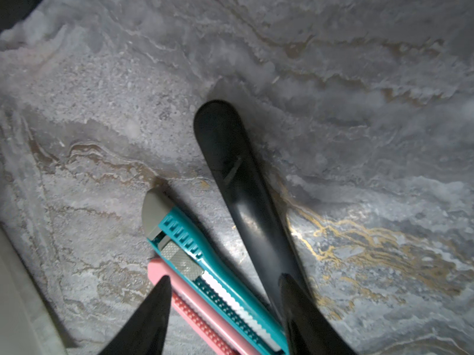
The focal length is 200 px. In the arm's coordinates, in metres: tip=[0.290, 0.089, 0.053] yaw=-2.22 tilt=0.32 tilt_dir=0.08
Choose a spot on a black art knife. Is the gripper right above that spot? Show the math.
Black art knife: pixel (241, 190)
Where the gripper would land: (242, 244)
Error right in the picture: about 0.000 m
Error up in the picture: about 0.036 m
Picture right, in the arm's axes = (cos(yaw), sin(yaw)) = (cos(-2.22), sin(-2.22)) = (-0.605, -0.797)
Picture up, in the arm's axes = (-sin(yaw), cos(yaw)) = (0.797, -0.605)
Move = error right * picture right + error up * picture up = 0.000 * (-0.605, -0.797) + 0.036 * (0.797, -0.605) = (0.029, -0.022) m
Goal = tip + move = (0.290, 0.089) + (0.029, -0.022) = (0.319, 0.067) m
Distance to move = sqrt(0.029^2 + (-0.022)^2) = 0.036 m
Lined up (within 0.02 m)? 0.036 >= 0.02, so no
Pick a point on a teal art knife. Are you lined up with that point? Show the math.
Teal art knife: pixel (195, 254)
Where the gripper would land: (242, 244)
Error right in the picture: about -0.032 m
Error up in the picture: about -0.011 m
Picture right, in the arm's axes = (cos(yaw), sin(yaw)) = (cos(-2.22), sin(-2.22)) = (-0.605, -0.797)
Picture up, in the arm's axes = (-sin(yaw), cos(yaw)) = (0.797, -0.605)
Move = error right * picture right + error up * picture up = -0.032 * (-0.605, -0.797) + (-0.011) * (0.797, -0.605) = (0.011, 0.032) m
Goal = tip + move = (0.290, 0.089) + (0.011, 0.032) = (0.301, 0.121) m
Distance to move = sqrt(0.011^2 + 0.032^2) = 0.034 m
Lined up (within 0.02 m)? 0.034 >= 0.02, so no
